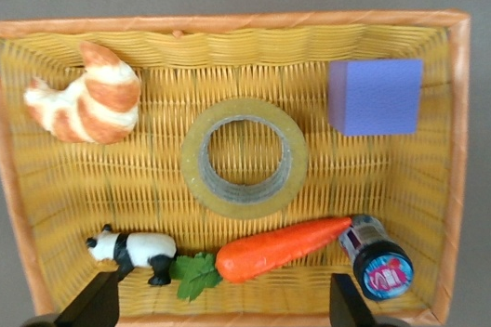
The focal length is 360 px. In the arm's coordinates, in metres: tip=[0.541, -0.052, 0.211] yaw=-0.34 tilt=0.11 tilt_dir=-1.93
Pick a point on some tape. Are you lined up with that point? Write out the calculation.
Tape: pixel (236, 201)
Where the gripper would land: (237, 177)
Gap right in the picture ≈ 0.001 m
Gap up in the picture ≈ -0.012 m
Picture right, in the arm's axes = (cos(yaw), sin(yaw)) = (cos(-0.34), sin(-0.34)) = (0.943, -0.333)
Picture up, in the arm's axes = (-sin(yaw), cos(yaw)) = (0.333, 0.943)
Move = gap right × picture right + gap up × picture up = 0.001 × (0.943, -0.333) + (-0.012) × (0.333, 0.943) = (-0.003, -0.012) m
Target = tip + move = (0.541, -0.052) + (-0.003, -0.012) = (0.538, -0.064) m
Distance to move = √((-0.003)² + (-0.012)²) = 0.012 m
Lined up (within 0.02 m)? 0.012 < 0.02, so yes
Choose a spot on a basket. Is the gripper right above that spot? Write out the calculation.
Basket: pixel (194, 61)
Where the gripper would land: (237, 177)
Gap right in the picture ≈ -0.037 m
Gap up in the picture ≈ 0.116 m
Picture right, in the arm's axes = (cos(yaw), sin(yaw)) = (cos(-0.34), sin(-0.34)) = (0.943, -0.333)
Picture up, in the arm's axes = (-sin(yaw), cos(yaw)) = (0.333, 0.943)
Move = gap right × picture right + gap up × picture up = -0.037 × (0.943, -0.333) + 0.116 × (0.333, 0.943) = (0.004, 0.122) m
Target = tip + move = (0.541, -0.052) + (0.004, 0.122) = (0.545, 0.070) m
Distance to move = √(0.004² + 0.122²) = 0.122 m
Lined up (within 0.02 m)? 0.122 ≥ 0.02, so no
